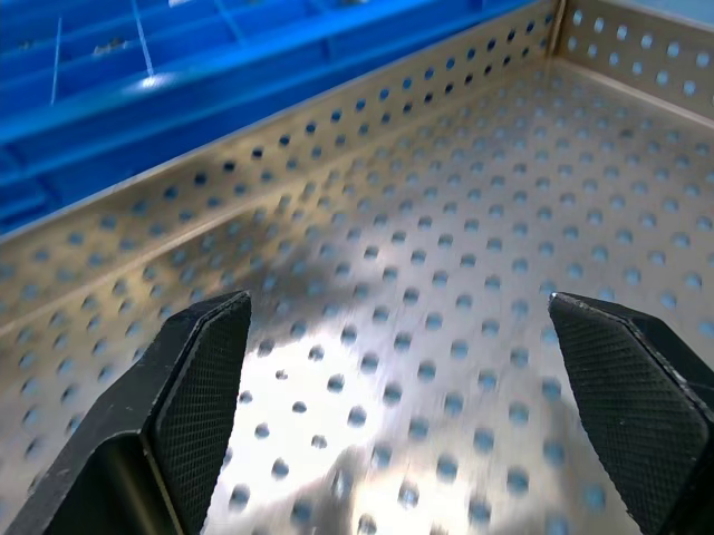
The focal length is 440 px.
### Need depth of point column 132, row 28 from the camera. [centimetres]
roughly 31.1 centimetres

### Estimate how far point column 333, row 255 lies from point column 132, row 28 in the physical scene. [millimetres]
roughly 251 millimetres

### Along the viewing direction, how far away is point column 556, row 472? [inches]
roughly 5.2 inches

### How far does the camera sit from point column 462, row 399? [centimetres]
roughly 15.1 centimetres

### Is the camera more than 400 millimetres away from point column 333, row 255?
no

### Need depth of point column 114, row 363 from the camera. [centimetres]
roughly 17.8 centimetres

